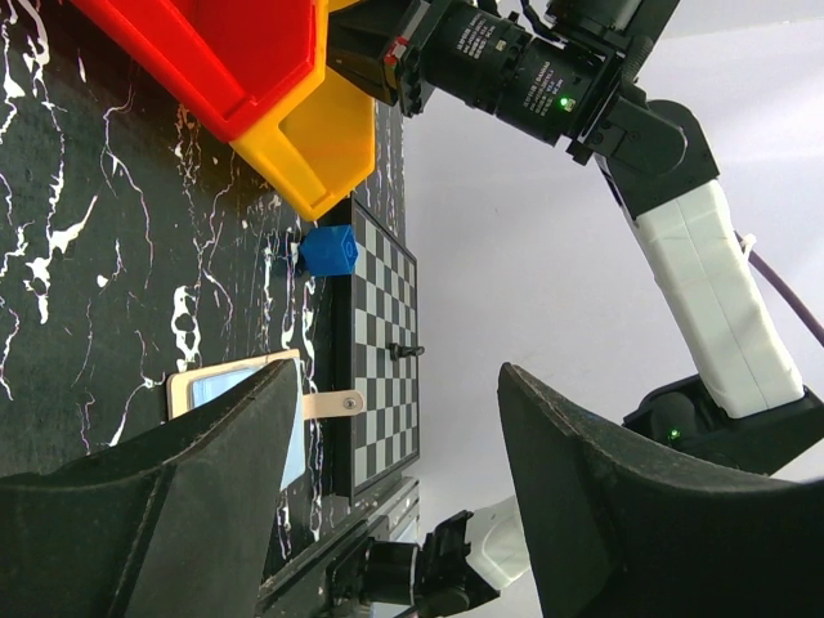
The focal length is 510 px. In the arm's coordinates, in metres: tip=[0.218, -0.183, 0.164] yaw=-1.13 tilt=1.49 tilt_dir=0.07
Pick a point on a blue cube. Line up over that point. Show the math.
Blue cube: pixel (327, 247)
Going straight down, the gripper lands: left of the image
Gap right in the image: about 0.230 m
Gap up in the image: about 0.159 m
Image right, in the arm's axes = (cos(yaw), sin(yaw)) = (cos(-1.13), sin(-1.13)) = (0.427, -0.904)
Image up, in the arm's axes = (-sin(yaw), cos(yaw)) = (0.904, 0.427)
Move = gap right * image right + gap up * image up = 0.230 * (0.427, -0.904) + 0.159 * (0.904, 0.427) = (0.242, -0.140) m
New position = tip + move = (0.218, -0.183) + (0.242, -0.140) = (0.460, -0.323) m
Length of the move = sqrt(0.242^2 + (-0.140)^2) = 0.280 m
Lined up to begin with (within 0.02 m)? 0.280 >= 0.02, so no
